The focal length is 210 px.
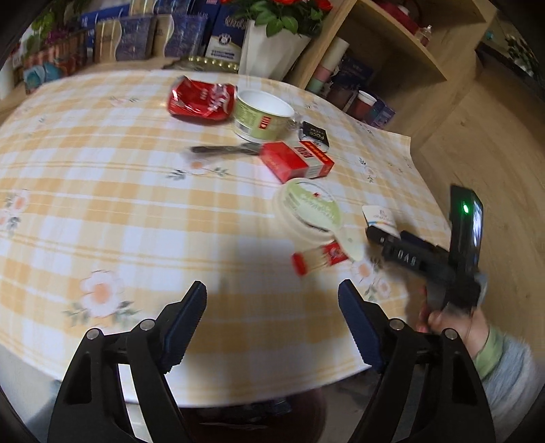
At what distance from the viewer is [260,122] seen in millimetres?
249

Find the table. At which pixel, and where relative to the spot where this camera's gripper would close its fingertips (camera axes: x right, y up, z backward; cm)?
(102, 190), offset (-17.0, 7.1, -2.8)

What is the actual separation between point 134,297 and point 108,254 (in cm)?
4.4

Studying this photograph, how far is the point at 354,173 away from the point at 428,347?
13.19 inches

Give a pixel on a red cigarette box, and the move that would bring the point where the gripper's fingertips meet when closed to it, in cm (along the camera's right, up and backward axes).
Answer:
[296,159], offset (3.1, 11.6, -11.5)

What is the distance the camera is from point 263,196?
0.231 meters

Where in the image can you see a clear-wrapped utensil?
(221, 150)

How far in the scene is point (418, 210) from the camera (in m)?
0.397

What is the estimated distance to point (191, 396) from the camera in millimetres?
106

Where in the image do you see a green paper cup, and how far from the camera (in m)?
(262, 115), 0.240 m

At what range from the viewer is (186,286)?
0.496 ft

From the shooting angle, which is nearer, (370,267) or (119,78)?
(370,267)

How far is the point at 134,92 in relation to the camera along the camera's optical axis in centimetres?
25.8

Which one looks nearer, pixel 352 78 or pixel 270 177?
pixel 270 177

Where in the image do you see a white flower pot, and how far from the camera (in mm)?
(266,47), 369 mm

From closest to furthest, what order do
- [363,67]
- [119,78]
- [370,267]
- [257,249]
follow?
[257,249]
[370,267]
[119,78]
[363,67]

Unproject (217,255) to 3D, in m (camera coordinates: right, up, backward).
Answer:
(-0.046, -0.025, -0.176)

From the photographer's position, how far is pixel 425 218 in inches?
15.55

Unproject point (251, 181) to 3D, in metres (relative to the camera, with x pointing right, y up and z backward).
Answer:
(-0.023, 0.052, -0.237)

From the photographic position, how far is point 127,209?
0.533 ft

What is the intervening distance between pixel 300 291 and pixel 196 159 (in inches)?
7.20

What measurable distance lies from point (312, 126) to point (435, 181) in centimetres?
56.4

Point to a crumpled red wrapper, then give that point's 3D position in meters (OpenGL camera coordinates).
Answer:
[201, 99], at (-0.100, 0.183, -0.250)
